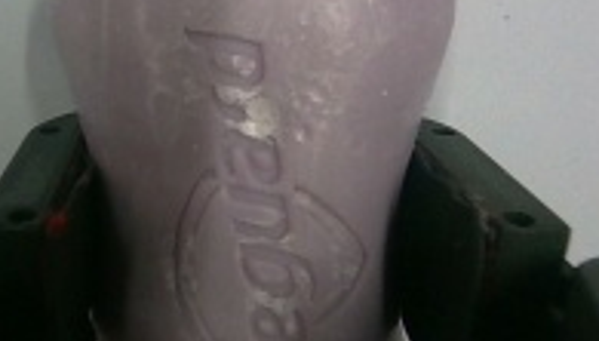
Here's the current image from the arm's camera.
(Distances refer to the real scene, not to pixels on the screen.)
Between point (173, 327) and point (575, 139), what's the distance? 78 mm
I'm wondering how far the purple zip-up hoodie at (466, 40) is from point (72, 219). not in frame
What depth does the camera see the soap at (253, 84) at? 74 mm
